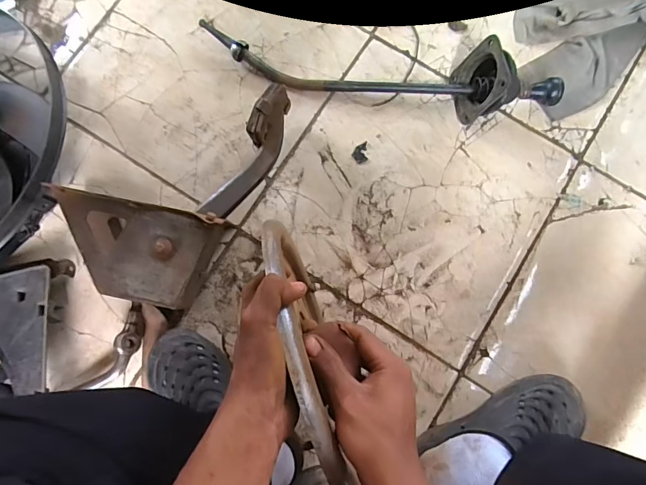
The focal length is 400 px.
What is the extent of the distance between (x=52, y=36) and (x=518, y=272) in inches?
32.55

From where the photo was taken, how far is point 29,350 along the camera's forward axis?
53.3 cm

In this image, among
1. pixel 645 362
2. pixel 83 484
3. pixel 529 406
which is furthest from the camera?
pixel 645 362

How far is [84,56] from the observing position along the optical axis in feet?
2.118

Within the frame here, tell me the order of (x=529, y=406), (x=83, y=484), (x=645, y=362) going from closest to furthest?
(x=83, y=484)
(x=529, y=406)
(x=645, y=362)

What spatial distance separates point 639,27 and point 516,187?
325 millimetres

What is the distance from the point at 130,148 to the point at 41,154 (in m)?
0.131

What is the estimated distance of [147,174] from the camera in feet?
2.073

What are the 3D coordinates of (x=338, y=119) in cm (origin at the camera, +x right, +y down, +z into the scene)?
(2.5, -19.8, 64.8)

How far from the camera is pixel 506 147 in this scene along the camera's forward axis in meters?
0.645

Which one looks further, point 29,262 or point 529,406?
point 29,262

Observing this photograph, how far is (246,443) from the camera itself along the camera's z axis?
281mm

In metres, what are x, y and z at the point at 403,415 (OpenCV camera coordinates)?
(0.063, 0.135, 0.314)

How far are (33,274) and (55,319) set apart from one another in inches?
2.84

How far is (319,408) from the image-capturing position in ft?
1.018

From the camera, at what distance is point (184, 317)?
608 mm

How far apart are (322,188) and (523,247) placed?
0.326 meters

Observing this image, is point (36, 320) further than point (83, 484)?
Yes

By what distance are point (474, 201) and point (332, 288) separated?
0.261 meters

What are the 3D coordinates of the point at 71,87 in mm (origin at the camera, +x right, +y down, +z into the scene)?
(-400, -247, 641)

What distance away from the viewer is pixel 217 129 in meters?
0.642

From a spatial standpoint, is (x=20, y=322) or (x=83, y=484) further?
(x=20, y=322)

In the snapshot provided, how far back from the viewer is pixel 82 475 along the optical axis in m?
0.320
